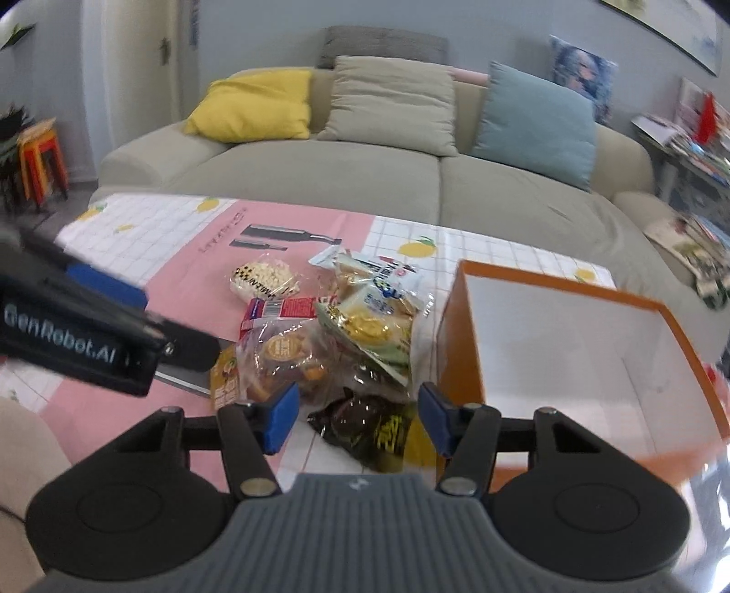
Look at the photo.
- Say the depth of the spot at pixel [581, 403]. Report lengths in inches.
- The spot at pixel [581, 403] sits about 13.0 in away.
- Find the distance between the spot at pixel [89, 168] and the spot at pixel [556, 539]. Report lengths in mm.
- Roughly 2818 mm.
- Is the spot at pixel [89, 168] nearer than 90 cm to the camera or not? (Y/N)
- N
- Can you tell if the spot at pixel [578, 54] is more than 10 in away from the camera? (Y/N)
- Y
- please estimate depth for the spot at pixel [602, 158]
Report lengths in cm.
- Roughly 97.7 cm from the viewpoint.
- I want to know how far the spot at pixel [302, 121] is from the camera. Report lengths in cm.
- It's 99.8 cm away.
